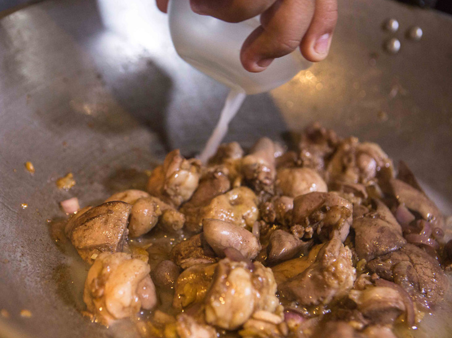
### the depth at the point at (x=195, y=199)?
Options: 267.2 cm | 141.5 cm | 74.9 cm | 39.7 cm
39.7 cm

### Which is nearer to the camera, would you say: the pale chicken meat at (x=322, y=277) or the point at (x=436, y=159)?
Options: the pale chicken meat at (x=322, y=277) | the point at (x=436, y=159)
the pale chicken meat at (x=322, y=277)

### If I'm looking through this camera, how far away is the browned meat piece at (x=412, y=273)?
Options: 73.2 cm | 33.6 cm | 15.4 cm
33.6 cm

### Depth check: which is nearer the camera, the point at (x=252, y=219) or the point at (x=165, y=78)?
Options: the point at (x=252, y=219) | the point at (x=165, y=78)
the point at (x=252, y=219)

